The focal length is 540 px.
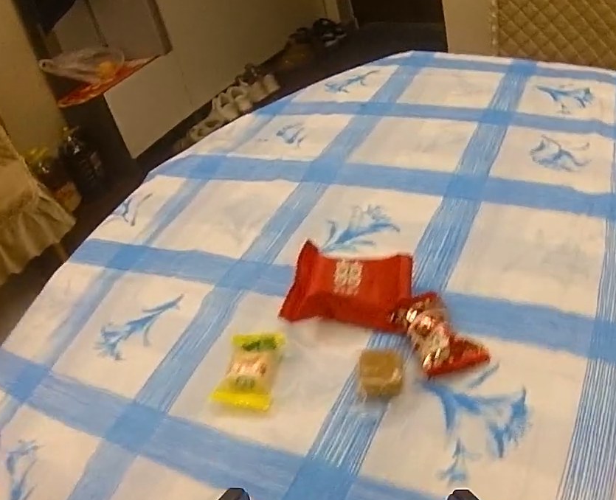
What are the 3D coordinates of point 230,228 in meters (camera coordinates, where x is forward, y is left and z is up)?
(0.405, 0.057, 0.017)

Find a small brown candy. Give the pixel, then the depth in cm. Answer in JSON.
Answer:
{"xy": [382, 372], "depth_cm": 25.6}

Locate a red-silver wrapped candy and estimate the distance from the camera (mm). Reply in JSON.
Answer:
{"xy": [437, 342], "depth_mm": 258}

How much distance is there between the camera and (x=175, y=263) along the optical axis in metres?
0.388

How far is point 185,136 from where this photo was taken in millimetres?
2343

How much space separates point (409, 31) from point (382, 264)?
302.1 centimetres

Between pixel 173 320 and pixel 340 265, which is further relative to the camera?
pixel 173 320

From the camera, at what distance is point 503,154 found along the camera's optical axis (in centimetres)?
40.3

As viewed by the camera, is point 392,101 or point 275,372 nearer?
point 275,372

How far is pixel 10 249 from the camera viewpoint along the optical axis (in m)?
1.539

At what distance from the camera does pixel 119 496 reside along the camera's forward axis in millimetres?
249

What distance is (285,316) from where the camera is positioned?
0.953 ft

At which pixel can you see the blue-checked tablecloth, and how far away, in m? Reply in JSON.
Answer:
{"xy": [533, 242], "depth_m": 0.319}

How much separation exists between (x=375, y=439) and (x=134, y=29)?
2.308 m

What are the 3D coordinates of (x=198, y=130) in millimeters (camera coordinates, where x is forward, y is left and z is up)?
(2304, 467, 523)

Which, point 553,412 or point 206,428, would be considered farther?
point 206,428

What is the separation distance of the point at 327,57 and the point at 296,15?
0.318 meters

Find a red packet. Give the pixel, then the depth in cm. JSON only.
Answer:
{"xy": [344, 290], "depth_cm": 28.8}

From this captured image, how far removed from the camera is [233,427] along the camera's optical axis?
0.265 meters

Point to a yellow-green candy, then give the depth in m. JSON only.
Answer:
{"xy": [248, 370], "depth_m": 0.279}

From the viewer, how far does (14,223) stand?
1.518 meters

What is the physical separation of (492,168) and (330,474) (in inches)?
10.19
